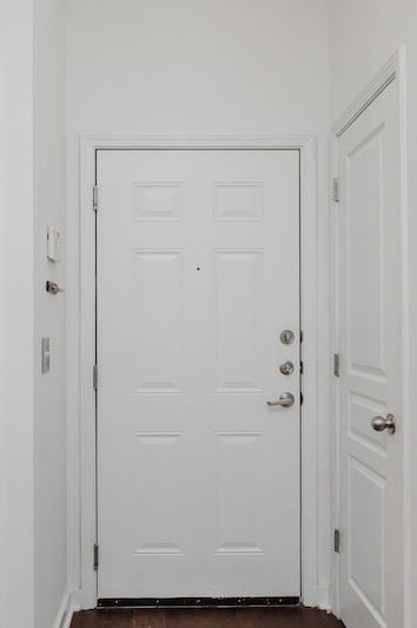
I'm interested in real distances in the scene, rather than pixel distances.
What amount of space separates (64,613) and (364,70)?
239cm

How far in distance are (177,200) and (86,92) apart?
0.61 metres

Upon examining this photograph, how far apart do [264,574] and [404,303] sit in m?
1.47

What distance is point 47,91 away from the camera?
92.0 inches

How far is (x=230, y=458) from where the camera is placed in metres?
2.81

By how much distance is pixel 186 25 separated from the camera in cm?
285

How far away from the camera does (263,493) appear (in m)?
2.80

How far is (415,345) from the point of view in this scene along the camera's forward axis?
1.87 m

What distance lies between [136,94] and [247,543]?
2.02 metres

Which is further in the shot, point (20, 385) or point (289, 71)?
point (289, 71)

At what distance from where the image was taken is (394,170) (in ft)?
6.81

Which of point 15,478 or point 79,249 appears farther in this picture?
point 79,249

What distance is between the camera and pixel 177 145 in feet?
9.26

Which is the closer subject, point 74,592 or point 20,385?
point 20,385

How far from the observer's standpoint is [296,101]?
9.44 ft

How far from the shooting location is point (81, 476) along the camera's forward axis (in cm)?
275

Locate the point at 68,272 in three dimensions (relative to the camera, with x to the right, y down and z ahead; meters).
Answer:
(-0.61, -0.18, 2.78)

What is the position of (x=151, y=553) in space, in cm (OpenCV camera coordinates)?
(-25, 105, 275)

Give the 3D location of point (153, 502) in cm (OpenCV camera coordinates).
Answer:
(-24, 83, 277)

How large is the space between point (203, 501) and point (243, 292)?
3.06ft

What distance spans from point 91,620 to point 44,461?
898 mm
